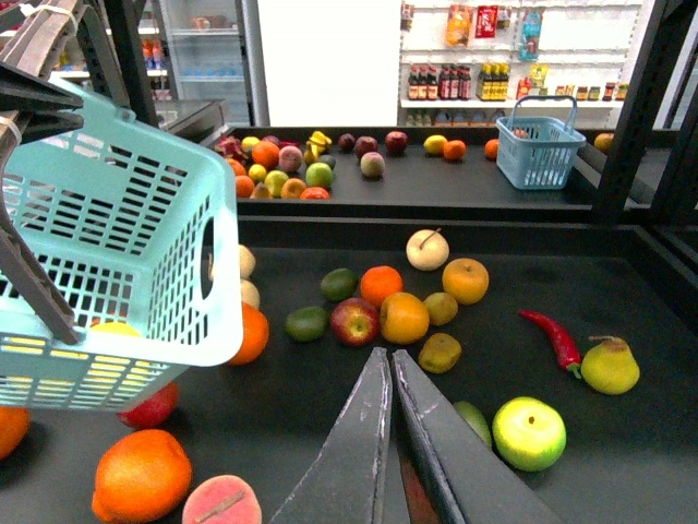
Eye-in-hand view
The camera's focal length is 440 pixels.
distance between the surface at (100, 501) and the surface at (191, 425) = 15.4 cm.
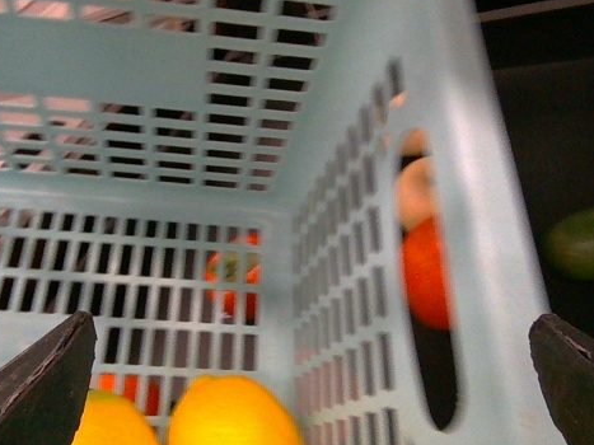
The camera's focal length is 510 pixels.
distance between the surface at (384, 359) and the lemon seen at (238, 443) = 7.7 cm.
